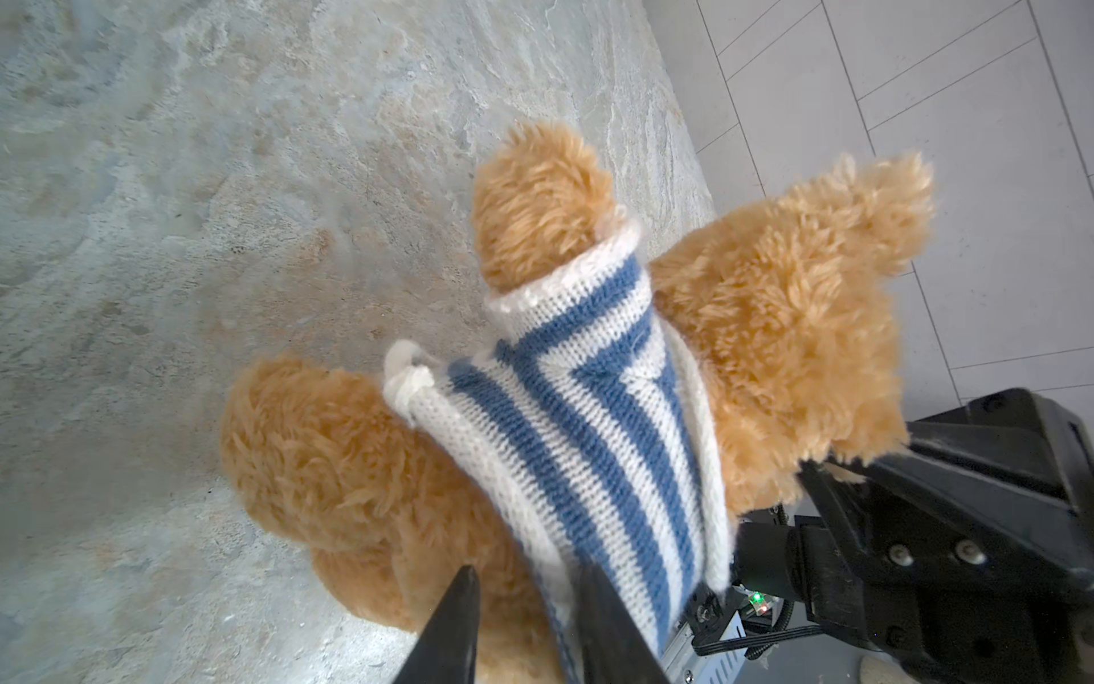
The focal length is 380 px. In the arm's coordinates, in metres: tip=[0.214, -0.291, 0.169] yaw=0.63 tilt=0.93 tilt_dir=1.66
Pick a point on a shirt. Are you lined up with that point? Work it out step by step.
Shirt: pixel (593, 444)
Going straight down, the gripper lands at: (525, 585)
Error right in the image ~ 0.010 m
Error up in the image ~ 0.030 m
Image right, in the arm's axes = (cos(yaw), sin(yaw)) = (cos(0.63), sin(0.63)) = (0.808, 0.589)
Image up, in the arm's axes = (-sin(yaw), cos(yaw)) = (-0.589, 0.808)
Move = error right * image right + error up * image up = 0.010 * (0.808, 0.589) + 0.030 * (-0.589, 0.808) = (-0.010, 0.030) m
New position = tip + move = (0.214, -0.291) + (-0.010, 0.030) = (0.204, -0.261) m
Distance to move = sqrt((-0.010)**2 + 0.030**2) = 0.032 m
Lined up (within 0.02 m)? 0.032 >= 0.02, so no
